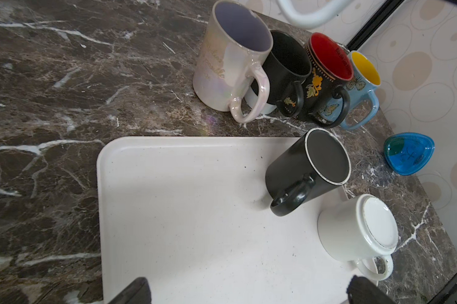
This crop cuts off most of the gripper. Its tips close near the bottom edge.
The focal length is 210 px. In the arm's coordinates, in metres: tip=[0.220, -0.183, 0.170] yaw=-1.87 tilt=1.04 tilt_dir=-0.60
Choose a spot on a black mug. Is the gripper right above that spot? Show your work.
Black mug: at (308, 171)
Where the gripper would land: (179, 294)
Error right in the image ≈ 0.120 m
Error up in the image ≈ 0.125 m
Image right, in the arm's axes = (cos(yaw), sin(yaw)) = (cos(-1.87), sin(-1.87)) = (-0.295, -0.956)
Image up, in the arm's axes = (-sin(yaw), cos(yaw)) = (0.956, -0.295)
Move = error right × image right + error up × image up = 0.120 × (-0.295, -0.956) + 0.125 × (0.956, -0.295) = (0.084, -0.152) m
Goal = tip + move = (0.220, -0.183) + (0.084, -0.152) = (0.304, -0.335) m
Length of the move = √(0.084² + (-0.152)²) = 0.174 m
Lined up (within 0.02 m)? 0.174 ≥ 0.02, so no
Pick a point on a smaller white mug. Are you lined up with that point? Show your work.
Smaller white mug: at (359, 227)
Where the gripper would land: (179, 294)
Error right in the image ≈ 0.208 m
Error up in the image ≈ 0.072 m
Image right, in the arm's axes = (cos(yaw), sin(yaw)) = (cos(-1.87), sin(-1.87)) = (-0.295, -0.956)
Image up, in the arm's axes = (-sin(yaw), cos(yaw)) = (0.956, -0.295)
Move = error right × image right + error up × image up = 0.208 × (-0.295, -0.956) + 0.072 × (0.956, -0.295) = (0.007, -0.220) m
Goal = tip + move = (0.220, -0.183) + (0.007, -0.220) = (0.227, -0.403) m
Length of the move = √(0.007² + (-0.220)²) = 0.220 m
Lined up (within 0.02 m)? 0.220 ≥ 0.02, so no
